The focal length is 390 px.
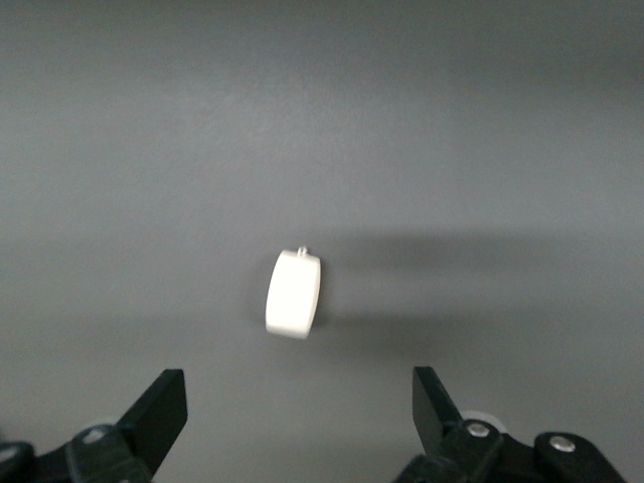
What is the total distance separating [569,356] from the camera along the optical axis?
325 mm

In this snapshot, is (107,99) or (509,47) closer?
(509,47)

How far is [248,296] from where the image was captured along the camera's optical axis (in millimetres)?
331

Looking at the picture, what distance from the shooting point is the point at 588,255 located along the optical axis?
31.0cm

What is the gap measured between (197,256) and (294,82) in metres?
0.161

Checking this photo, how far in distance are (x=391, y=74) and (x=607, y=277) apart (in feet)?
0.776

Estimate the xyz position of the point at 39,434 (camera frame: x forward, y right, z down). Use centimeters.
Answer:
(36.2, -26.7, 17.6)

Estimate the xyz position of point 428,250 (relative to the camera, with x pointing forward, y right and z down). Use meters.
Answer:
(0.316, 0.083, 0.003)

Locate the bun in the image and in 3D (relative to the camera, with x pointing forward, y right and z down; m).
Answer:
(296,293), at (0.297, -0.022, 0.036)

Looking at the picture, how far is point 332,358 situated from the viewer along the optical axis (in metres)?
0.336

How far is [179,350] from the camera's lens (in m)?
0.342

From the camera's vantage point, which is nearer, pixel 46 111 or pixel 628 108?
pixel 628 108

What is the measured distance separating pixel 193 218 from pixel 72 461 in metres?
0.241

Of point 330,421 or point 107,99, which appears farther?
point 330,421

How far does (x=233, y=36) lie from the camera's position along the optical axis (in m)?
0.297

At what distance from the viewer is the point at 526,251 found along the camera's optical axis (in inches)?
12.29

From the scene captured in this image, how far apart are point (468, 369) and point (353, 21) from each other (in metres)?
0.295

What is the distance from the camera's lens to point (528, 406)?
1.094 feet
